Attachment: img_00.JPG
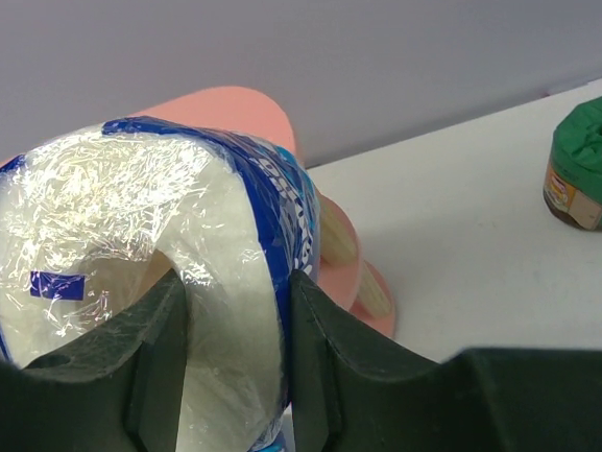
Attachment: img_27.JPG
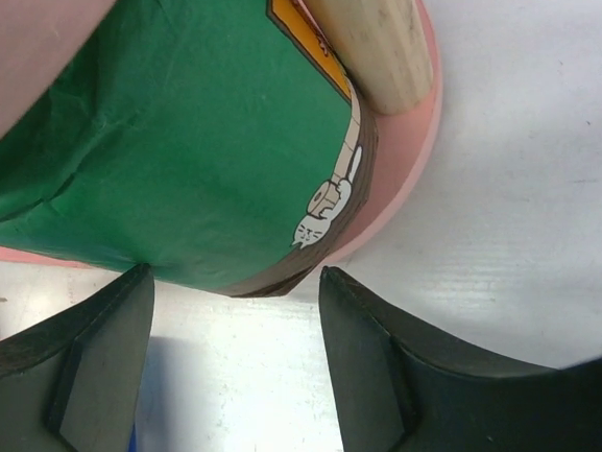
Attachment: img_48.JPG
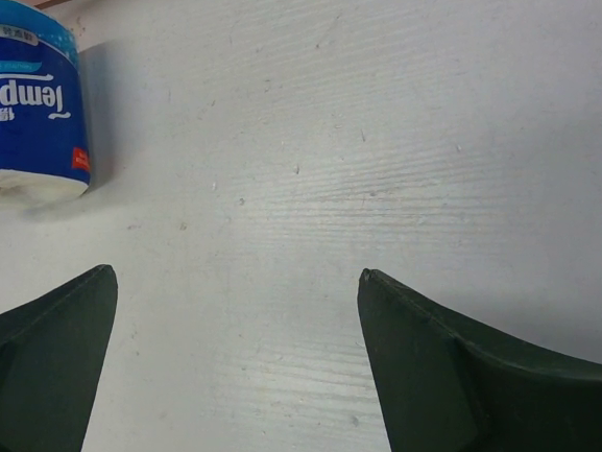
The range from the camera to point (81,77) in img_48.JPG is 0.32 metres.
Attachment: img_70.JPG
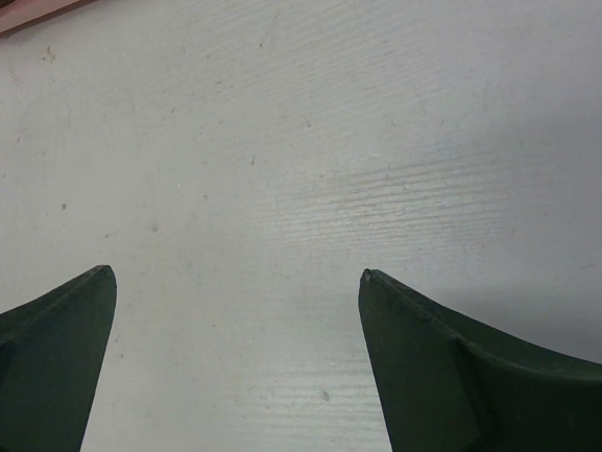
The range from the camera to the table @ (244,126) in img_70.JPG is 0.26 metres.
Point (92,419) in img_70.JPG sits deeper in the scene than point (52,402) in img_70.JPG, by 0.21 metres.
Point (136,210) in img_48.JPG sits 0.29 metres from the camera.
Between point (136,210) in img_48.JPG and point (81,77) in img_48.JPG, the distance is 0.12 metres.
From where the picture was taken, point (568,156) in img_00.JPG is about 0.49 metres away.
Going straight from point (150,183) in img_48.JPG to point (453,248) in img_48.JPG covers 0.19 metres.
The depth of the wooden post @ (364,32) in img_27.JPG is 0.14 metres.
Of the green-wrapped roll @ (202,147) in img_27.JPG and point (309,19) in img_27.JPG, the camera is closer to the green-wrapped roll @ (202,147) in img_27.JPG.
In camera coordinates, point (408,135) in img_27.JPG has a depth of 0.19 metres.
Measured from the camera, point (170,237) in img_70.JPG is 0.28 metres away.
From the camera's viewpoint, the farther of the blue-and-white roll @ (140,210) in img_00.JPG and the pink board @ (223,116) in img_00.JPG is the pink board.
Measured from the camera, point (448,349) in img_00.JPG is 0.56 metres away.
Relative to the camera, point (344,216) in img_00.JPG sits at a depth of 0.45 metres.
